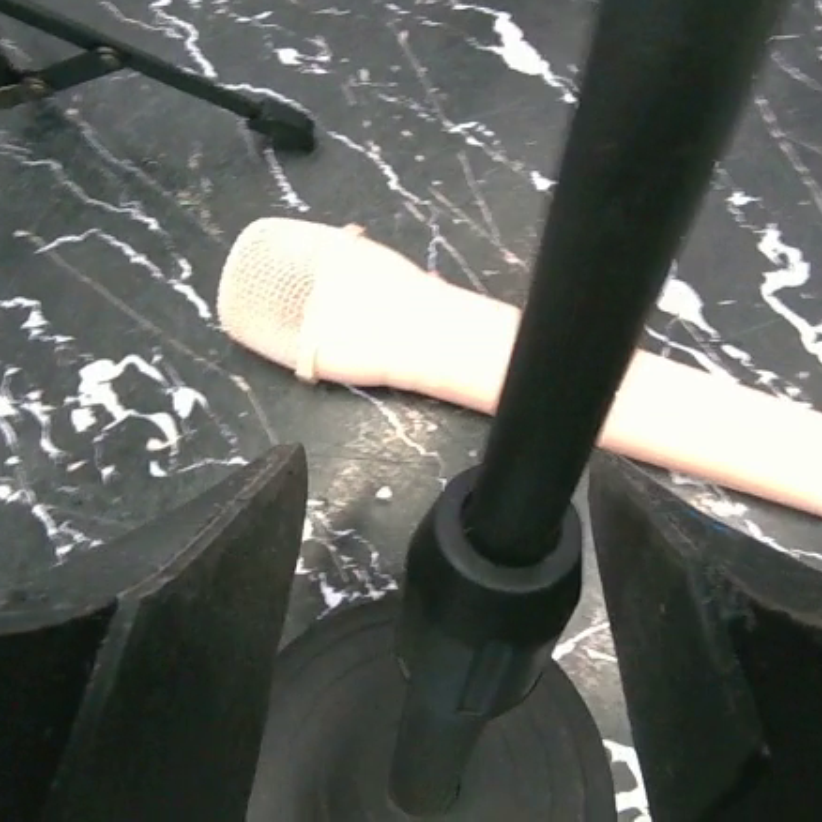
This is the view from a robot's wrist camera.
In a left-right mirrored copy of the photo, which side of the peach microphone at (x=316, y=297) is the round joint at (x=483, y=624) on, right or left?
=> Left.
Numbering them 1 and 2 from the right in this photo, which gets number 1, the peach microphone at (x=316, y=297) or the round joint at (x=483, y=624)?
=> The round joint.
